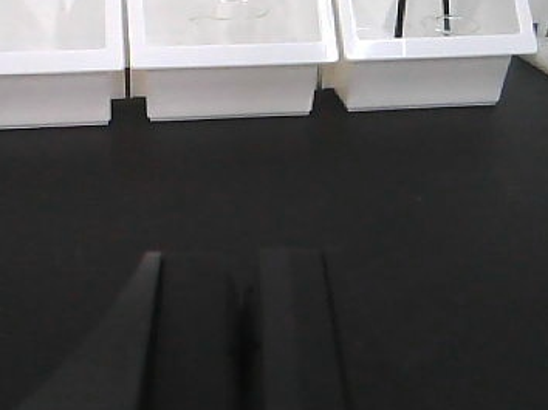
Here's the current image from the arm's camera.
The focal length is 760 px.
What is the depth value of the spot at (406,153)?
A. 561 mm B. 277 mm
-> A
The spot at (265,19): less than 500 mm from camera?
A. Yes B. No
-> B
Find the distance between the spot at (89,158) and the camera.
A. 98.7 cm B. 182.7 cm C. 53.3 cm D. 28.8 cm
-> C
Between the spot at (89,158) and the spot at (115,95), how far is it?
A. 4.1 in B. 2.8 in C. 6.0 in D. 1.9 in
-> B
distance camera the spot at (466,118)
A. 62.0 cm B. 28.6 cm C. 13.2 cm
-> A
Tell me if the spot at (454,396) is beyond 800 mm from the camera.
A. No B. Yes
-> A
